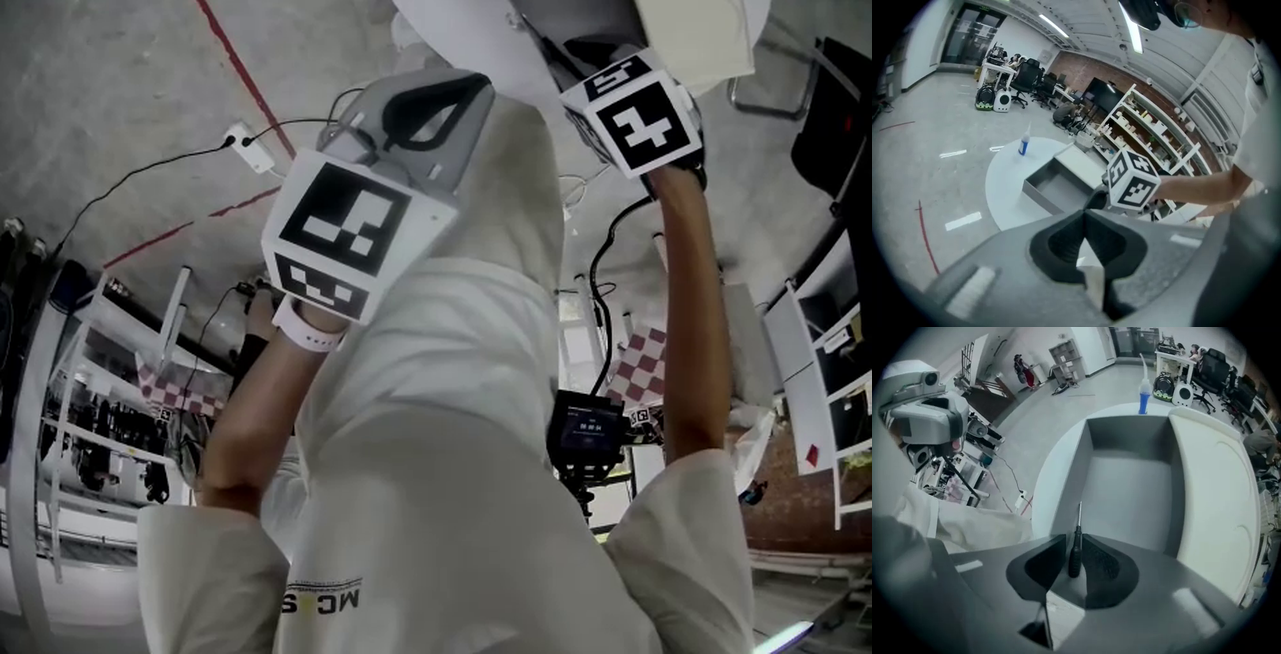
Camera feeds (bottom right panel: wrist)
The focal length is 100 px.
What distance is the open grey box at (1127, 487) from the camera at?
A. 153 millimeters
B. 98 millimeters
A.
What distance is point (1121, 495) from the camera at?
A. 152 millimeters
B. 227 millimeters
A.
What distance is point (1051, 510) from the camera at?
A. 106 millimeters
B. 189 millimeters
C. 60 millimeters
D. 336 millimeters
B.
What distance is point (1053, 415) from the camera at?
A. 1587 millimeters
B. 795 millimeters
A.
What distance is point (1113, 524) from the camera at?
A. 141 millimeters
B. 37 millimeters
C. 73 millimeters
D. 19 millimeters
A.
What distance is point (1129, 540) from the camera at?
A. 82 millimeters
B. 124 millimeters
B.
